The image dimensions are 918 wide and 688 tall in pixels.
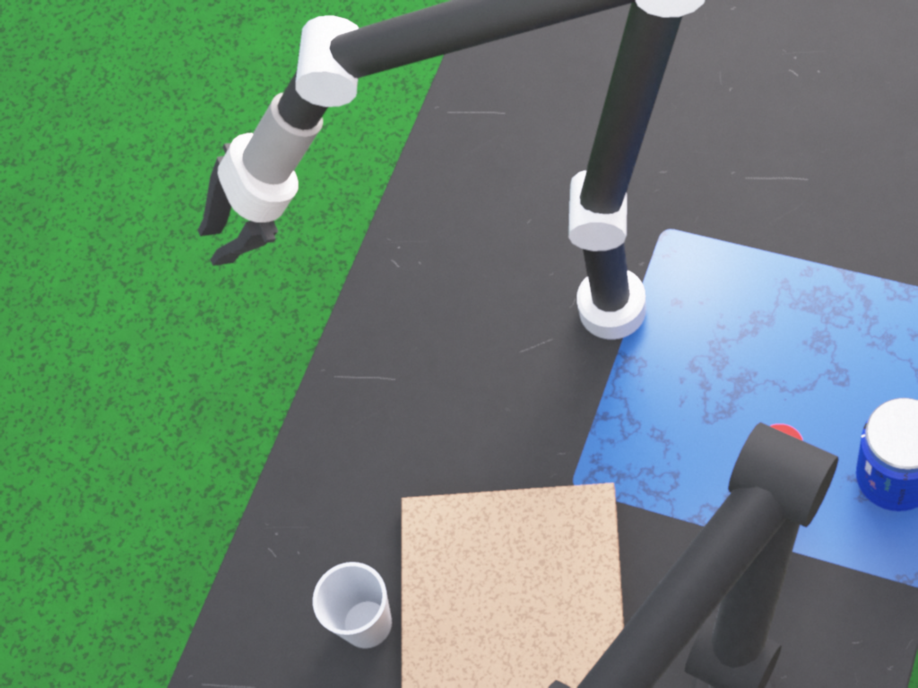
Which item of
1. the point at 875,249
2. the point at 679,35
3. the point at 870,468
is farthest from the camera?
the point at 679,35

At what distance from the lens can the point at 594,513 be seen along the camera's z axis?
5.082 feet

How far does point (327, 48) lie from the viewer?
136.0 centimetres

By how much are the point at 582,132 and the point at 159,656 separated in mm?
1164

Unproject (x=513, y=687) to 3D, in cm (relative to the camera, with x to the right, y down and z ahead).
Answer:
(5.0, 31.4, 148.5)

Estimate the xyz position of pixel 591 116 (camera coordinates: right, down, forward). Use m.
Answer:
(0.145, -0.249, 1.779)

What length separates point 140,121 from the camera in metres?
2.952

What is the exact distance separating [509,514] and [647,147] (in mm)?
447

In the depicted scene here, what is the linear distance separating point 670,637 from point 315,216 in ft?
5.707

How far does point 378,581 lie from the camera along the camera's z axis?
4.901 ft

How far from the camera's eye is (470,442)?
5.331 feet

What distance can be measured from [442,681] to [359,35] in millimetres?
591

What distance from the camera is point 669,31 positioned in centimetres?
122.3

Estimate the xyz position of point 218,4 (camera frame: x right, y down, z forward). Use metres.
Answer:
(-0.451, -0.636, 3.047)

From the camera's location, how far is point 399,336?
169.2 cm

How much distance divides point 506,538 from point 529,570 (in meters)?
0.039

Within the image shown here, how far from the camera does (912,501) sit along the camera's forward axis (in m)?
1.498

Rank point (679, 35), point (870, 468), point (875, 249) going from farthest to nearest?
1. point (679, 35)
2. point (875, 249)
3. point (870, 468)

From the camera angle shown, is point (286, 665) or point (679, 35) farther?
point (679, 35)

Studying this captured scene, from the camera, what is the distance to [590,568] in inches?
60.05

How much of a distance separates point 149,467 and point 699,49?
1.249 m
